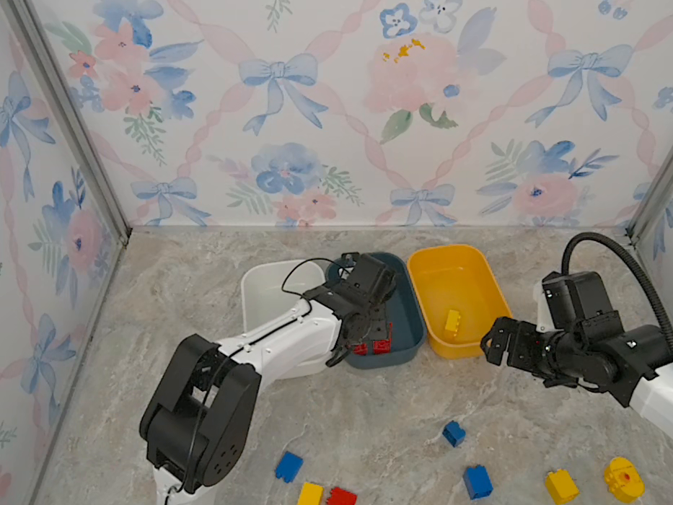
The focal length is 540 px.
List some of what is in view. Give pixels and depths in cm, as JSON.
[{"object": "small blue lego brick", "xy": [452, 431], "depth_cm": 89.8}, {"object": "blue lego brick", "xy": [477, 482], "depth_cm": 85.3}, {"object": "yellow lego brick", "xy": [561, 484], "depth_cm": 84.6}, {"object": "yellow lego duck piece", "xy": [619, 472], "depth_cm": 85.3}]
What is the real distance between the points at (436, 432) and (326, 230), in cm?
53.0
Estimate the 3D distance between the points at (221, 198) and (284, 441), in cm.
57.0
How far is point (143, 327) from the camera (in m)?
1.06
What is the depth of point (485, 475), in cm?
85.7
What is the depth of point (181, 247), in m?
1.21
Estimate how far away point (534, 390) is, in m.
0.98
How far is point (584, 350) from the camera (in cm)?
60.8
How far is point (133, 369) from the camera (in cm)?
100.3
